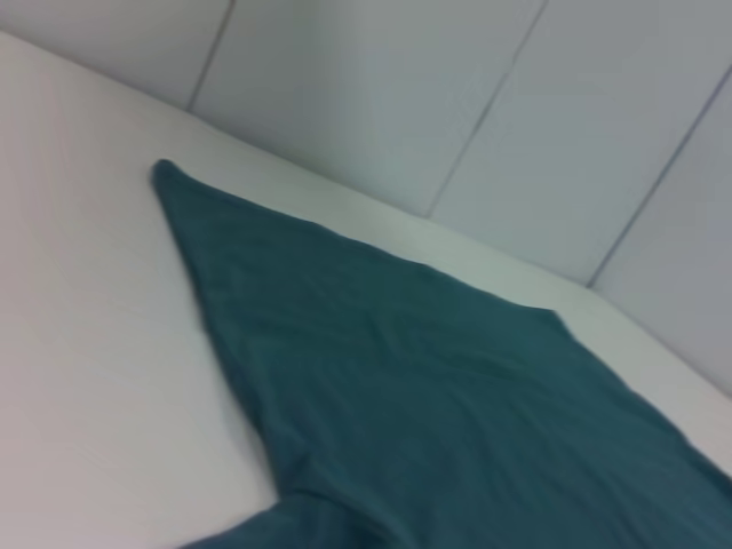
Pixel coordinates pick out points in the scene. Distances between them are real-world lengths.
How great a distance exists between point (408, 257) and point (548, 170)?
1.429ft

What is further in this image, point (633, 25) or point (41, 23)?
point (633, 25)

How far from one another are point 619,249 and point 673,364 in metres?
0.292

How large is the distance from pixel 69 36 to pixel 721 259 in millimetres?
995

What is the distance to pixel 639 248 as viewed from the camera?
4.087 ft

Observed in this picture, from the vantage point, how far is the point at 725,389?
41.27 inches

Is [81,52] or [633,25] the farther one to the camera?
[633,25]

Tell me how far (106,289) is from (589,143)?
0.944 m

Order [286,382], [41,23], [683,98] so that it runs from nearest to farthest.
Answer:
[286,382]
[41,23]
[683,98]

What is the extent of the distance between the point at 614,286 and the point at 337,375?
0.950 metres

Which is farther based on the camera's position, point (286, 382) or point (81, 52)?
point (81, 52)

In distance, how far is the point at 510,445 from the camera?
476 mm

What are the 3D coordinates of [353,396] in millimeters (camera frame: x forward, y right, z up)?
(430, -3, -72)

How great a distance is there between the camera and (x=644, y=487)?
1.726 ft

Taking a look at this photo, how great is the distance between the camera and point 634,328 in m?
1.147

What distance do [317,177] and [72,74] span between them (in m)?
0.335

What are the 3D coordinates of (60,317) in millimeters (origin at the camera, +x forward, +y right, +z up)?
(359, -152, -19)

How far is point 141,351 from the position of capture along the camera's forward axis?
1.199ft

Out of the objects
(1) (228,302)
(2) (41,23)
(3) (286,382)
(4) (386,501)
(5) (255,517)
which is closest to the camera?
(5) (255,517)

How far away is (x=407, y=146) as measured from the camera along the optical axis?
1.048 metres

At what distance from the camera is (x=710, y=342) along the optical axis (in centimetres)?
109.0

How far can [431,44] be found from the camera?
0.988m

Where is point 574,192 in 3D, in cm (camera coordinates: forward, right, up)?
(119.5, 36.9, 14.8)
